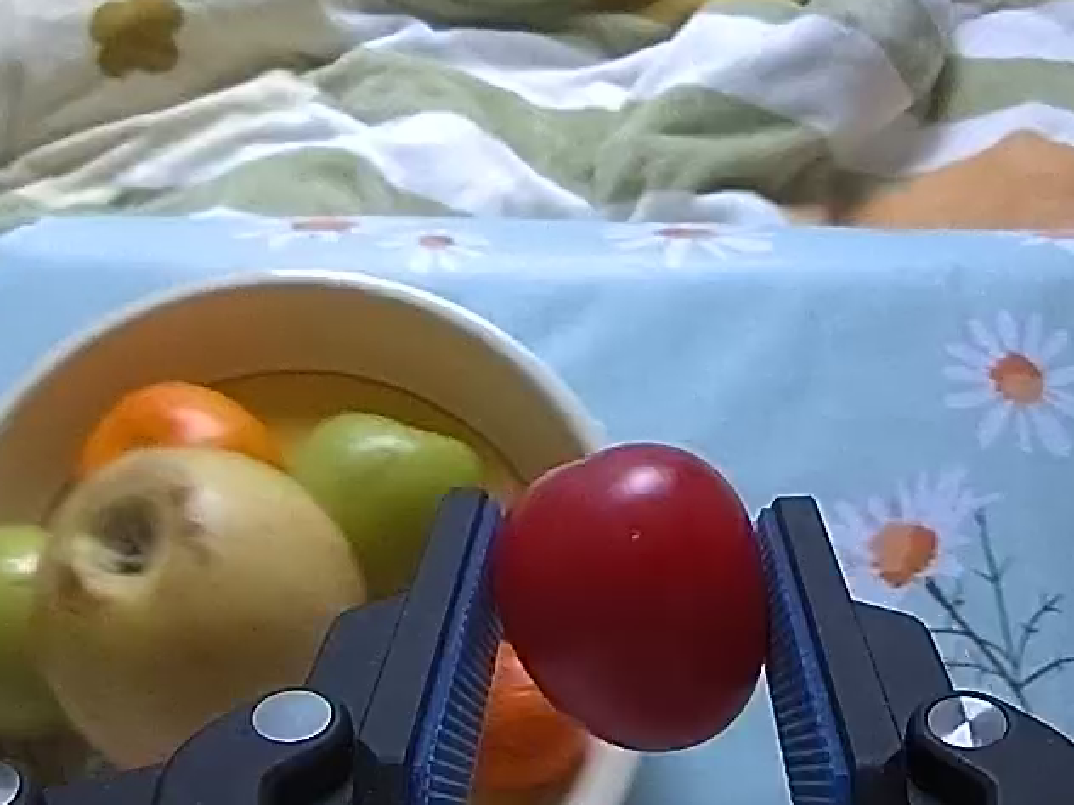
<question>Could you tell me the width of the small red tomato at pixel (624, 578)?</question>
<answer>It measures about 2.7 cm.</answer>
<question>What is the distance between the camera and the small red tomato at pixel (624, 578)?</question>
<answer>I'd say 10.1 cm.</answer>
